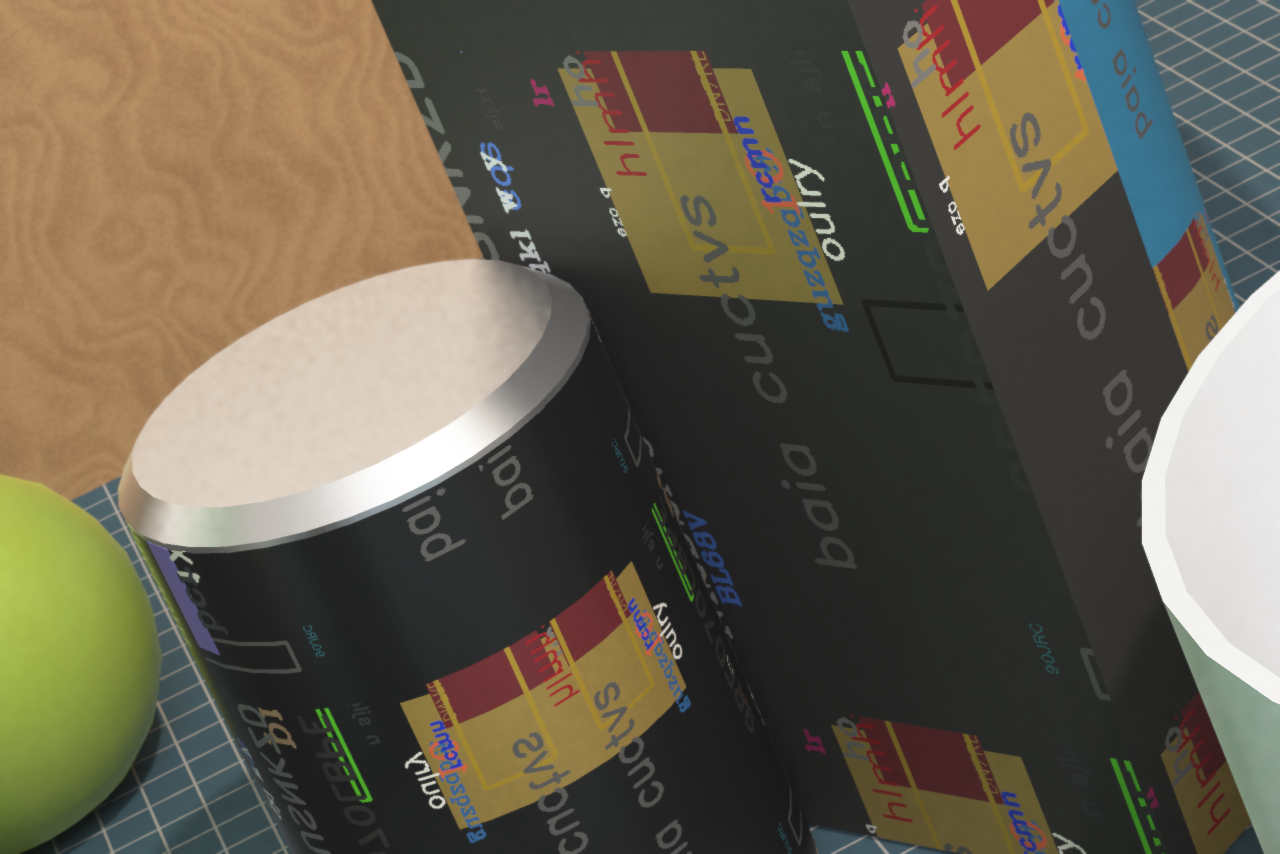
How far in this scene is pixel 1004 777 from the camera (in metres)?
0.574

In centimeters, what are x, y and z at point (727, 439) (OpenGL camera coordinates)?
(1.3, -0.2, -57.0)

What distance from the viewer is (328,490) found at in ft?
1.729

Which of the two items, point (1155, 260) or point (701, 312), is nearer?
point (701, 312)

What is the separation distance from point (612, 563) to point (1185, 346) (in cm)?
13.9

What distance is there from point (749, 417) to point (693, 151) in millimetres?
47

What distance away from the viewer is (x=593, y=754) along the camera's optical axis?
0.548 m

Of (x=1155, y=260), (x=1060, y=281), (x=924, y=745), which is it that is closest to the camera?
(x=1060, y=281)

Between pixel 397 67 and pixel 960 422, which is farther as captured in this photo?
pixel 397 67

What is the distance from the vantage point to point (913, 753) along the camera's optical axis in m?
0.586

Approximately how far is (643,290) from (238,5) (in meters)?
0.617

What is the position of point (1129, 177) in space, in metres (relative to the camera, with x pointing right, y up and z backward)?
(0.080, 0.041, -0.628)

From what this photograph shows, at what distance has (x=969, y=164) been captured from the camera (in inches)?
20.35

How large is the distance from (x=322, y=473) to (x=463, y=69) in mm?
68

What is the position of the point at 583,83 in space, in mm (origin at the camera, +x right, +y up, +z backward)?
(-8, 49, -544)

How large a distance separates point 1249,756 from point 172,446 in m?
0.184

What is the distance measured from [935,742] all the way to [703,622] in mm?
42

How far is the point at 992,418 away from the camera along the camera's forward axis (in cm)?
52.7

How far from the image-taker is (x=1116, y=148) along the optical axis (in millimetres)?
625

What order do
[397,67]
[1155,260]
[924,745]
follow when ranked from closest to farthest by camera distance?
[924,745] < [1155,260] < [397,67]

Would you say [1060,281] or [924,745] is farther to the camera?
[924,745]

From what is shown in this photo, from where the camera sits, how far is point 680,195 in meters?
0.544

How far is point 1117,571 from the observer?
54.5 centimetres
